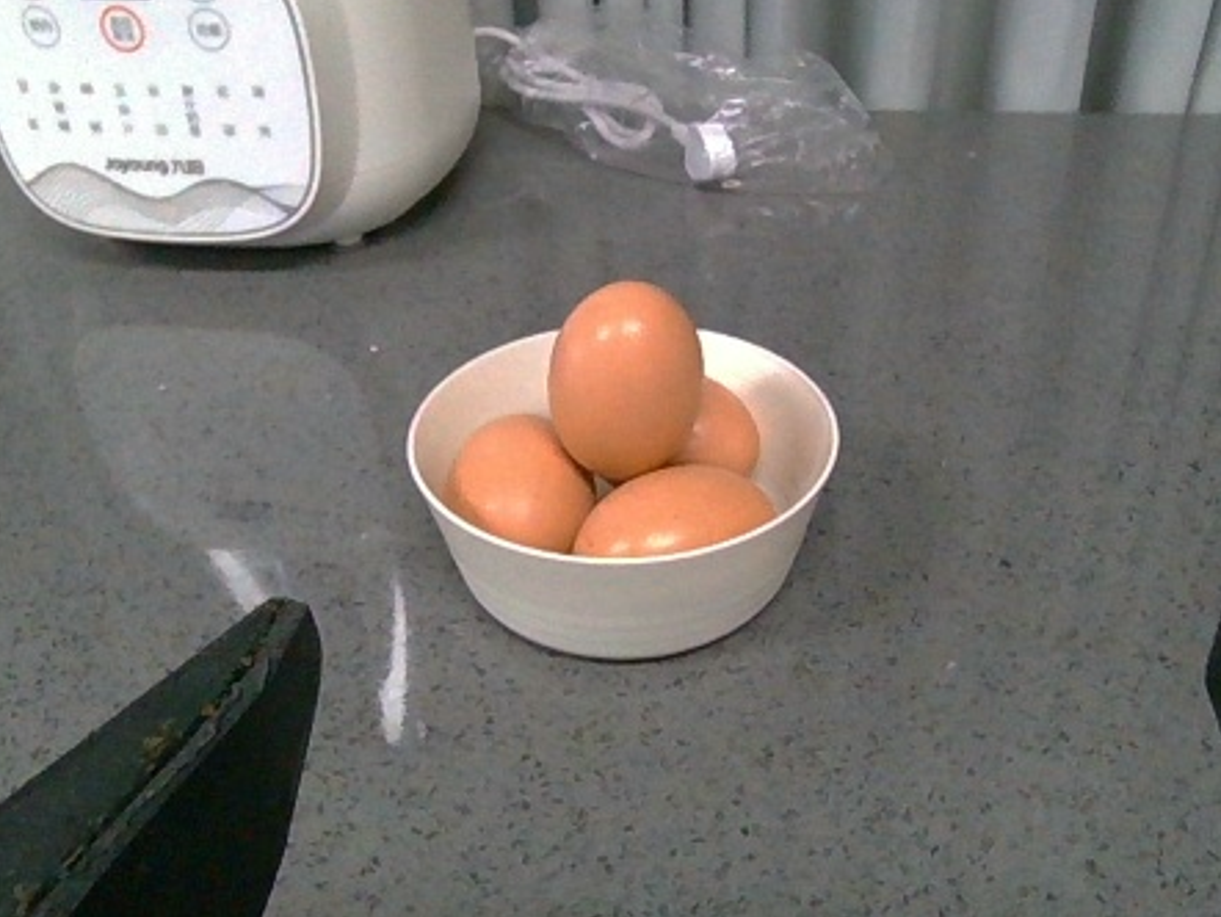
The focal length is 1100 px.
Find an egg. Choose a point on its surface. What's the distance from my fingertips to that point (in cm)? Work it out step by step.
Where the fingertips would meet: pixel (741, 630), depth ~ 10.0 cm
Egg: pixel (625, 368), depth ~ 28.6 cm
Forward = object depth - fingertip depth = 28.6 - 10.0 = 18.6 cm
Right of the fingertips ~ -1.5 cm
Down from the fingertips ~ -2.6 cm
Straight-line distance = sqrt(forward**2 + right**2 + down**2) = sqrt(18.6**2 + (-1.5)**2 + (-2.6)**2) = 18.8 cm
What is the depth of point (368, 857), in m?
0.245
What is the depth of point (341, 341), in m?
0.456
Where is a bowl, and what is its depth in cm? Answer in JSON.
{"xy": [672, 603], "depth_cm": 27.7}
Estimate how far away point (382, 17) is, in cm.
47.6
